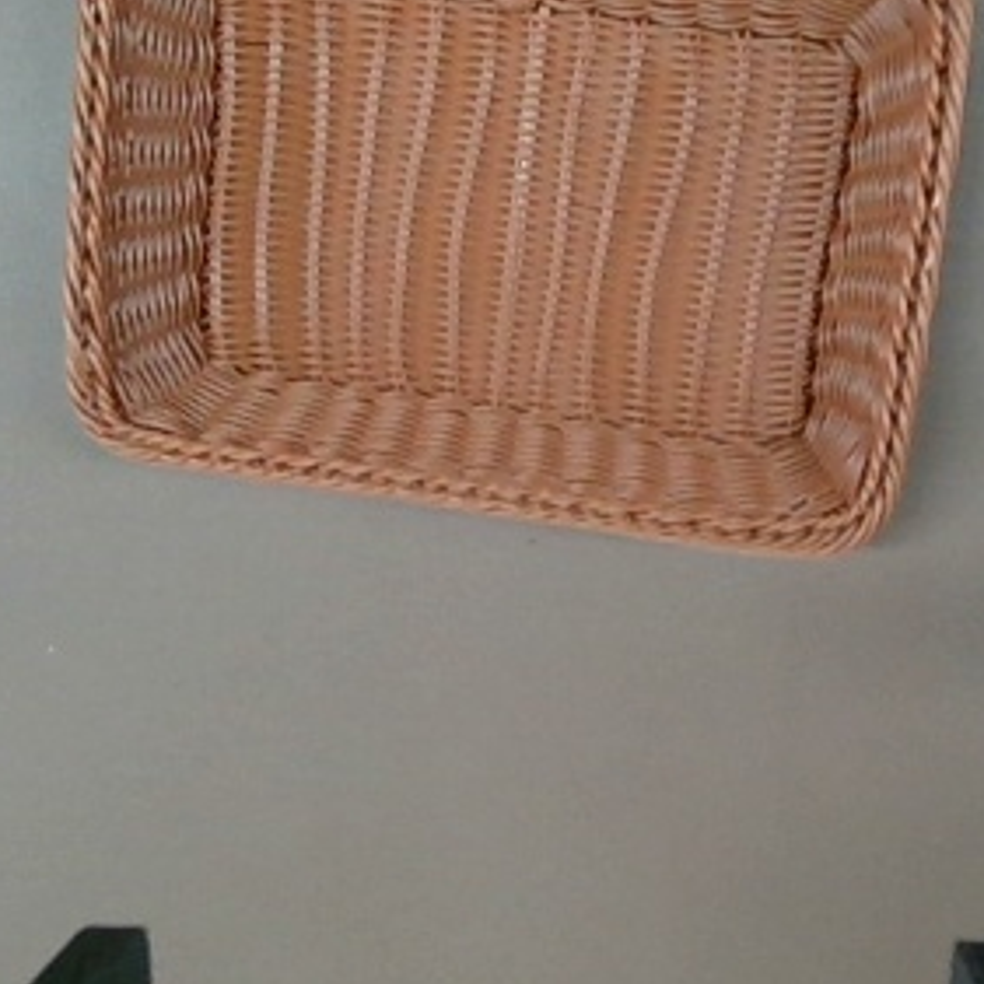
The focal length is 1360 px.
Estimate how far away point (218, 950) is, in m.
0.67
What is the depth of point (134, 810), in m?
0.66
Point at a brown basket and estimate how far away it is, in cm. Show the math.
Location: (506, 190)
Edges: (76, 135), (937, 254)
Apparent span = √((937 - 76)² + (254 - 135)²) = 869 px
Real span ≈ 34.5 cm
Depth = focal length × real span / apparent span = 1360 × 34.5 / 869 = 54.0 cm
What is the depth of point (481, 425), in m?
0.60
